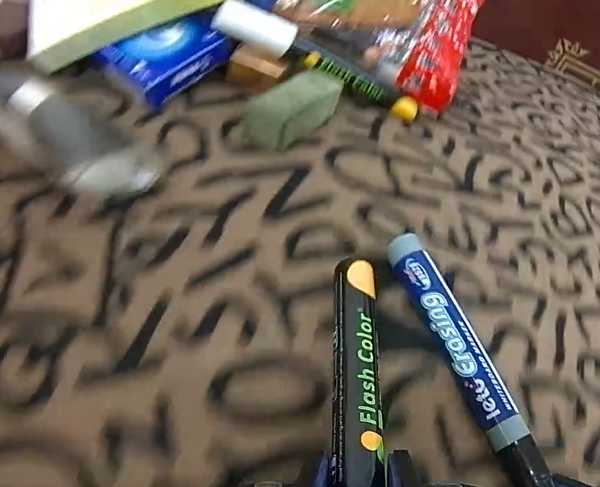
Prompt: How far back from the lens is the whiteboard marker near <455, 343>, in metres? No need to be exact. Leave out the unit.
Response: 0.20

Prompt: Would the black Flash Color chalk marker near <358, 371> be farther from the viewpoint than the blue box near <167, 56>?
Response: no

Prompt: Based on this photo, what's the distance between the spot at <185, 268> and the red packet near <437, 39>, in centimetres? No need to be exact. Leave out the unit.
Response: 21

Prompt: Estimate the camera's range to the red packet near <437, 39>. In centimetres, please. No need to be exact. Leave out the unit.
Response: 29

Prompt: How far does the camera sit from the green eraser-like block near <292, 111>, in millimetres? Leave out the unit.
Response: 250

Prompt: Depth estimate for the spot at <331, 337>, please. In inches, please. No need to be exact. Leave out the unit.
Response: 8

